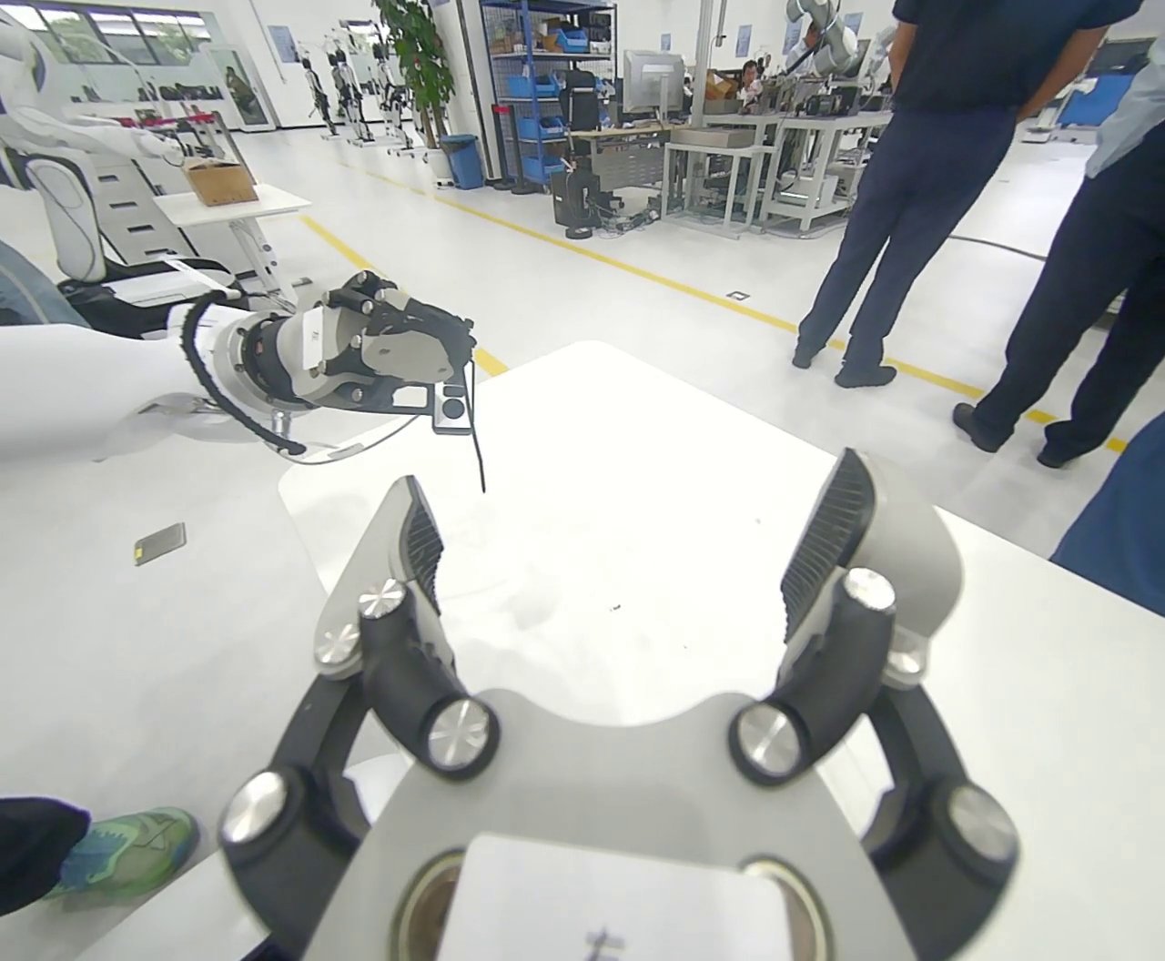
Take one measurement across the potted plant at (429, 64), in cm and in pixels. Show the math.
Real span ≈ 46.6 cm
Edge pixels: (404, 74), (445, 59)
Apparent span = √((445 − 404)² + (74 − 59)²) = 44 px
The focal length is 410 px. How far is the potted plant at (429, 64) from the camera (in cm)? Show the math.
Distance from the camera = focal length × real span / apparent span = 410 × 46.6 / 44 = 434.2 cm
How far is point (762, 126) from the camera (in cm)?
332.4
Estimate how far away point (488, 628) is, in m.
0.405
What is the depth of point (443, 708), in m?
0.064
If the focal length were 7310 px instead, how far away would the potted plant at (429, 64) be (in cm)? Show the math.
Distance from the camera = focal length × real span / apparent span = 7310 × 46.6 / 44 = 7742.0 cm
